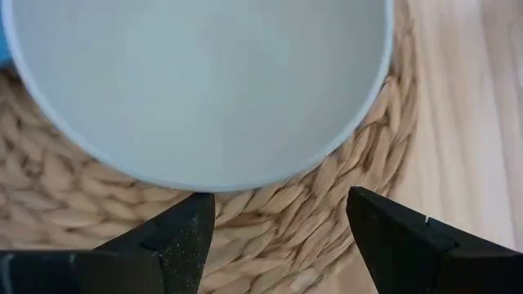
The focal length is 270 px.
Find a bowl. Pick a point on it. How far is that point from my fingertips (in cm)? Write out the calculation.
Where the fingertips would meet: at (285, 194), depth ≈ 10.9 cm
Bowl: at (209, 92), depth ≈ 13.5 cm
Ahead = object depth − fingertip depth = 13.5 − 10.9 = 2.6 cm
Right of the fingertips ≈ -3.6 cm
Down from the fingertips ≈ -4.7 cm
Straight-line distance = √(ahead² + right² + down²) = √(2.6² + (-3.6)² + (-4.7)²) = 6.5 cm
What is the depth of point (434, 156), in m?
0.199
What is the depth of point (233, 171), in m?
0.101
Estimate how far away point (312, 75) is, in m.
0.128
